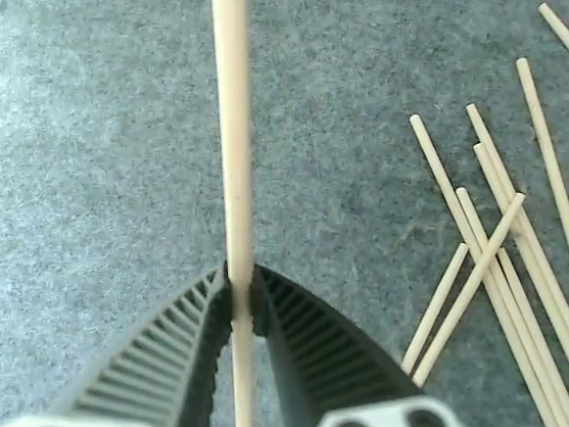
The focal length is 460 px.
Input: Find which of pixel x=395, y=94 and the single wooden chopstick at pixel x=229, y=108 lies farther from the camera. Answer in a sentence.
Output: Between pixel x=395, y=94 and the single wooden chopstick at pixel x=229, y=108, the one lying at greater depth is pixel x=395, y=94.
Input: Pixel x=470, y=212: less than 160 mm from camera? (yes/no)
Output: no
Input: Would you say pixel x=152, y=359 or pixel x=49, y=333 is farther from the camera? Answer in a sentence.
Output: In terms of distance to the camera, between pixel x=152, y=359 and pixel x=49, y=333 the larger belongs to pixel x=49, y=333.
